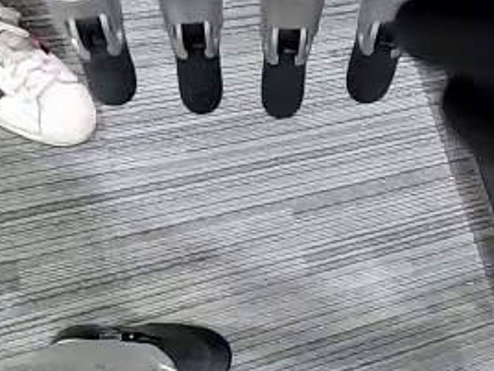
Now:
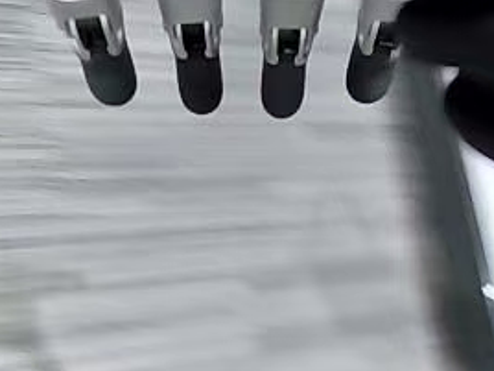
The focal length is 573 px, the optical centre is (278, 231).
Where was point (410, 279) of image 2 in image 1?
[462, 201]
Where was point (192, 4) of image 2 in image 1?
on the gripper
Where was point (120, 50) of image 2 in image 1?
on the gripper
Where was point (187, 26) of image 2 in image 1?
on the gripper
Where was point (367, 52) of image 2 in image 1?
on the gripper
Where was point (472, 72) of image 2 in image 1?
on the gripper
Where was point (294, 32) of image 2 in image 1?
on the gripper
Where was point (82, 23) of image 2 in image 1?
on the gripper
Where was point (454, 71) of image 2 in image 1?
on the gripper
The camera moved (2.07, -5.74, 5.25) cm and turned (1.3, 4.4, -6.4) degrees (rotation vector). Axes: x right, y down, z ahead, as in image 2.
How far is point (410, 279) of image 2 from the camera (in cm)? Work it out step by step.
In image 1: (462, 201)
Lens distortion: small
Without the rotation = (462, 201) rotated by (-1.3, -4.4, 6.4) degrees = (416, 232)
Parallax in y = 232 - 279 = -47 px
Pixels from centre = 232 - 231 = 1 px
Depth = (focal length * move down - pixels from centre * move ahead) / parallax = (573 * (-5.74) - 1 * 5.25) / (-47) = (-3289.02 - 5.25) / (-47) = -3294.27 / (-47) = 70.1 cm
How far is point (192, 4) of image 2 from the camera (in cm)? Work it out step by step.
In image 1: it moves with the camera, so can't triangulate
Estimated depth: about 15.1 cm
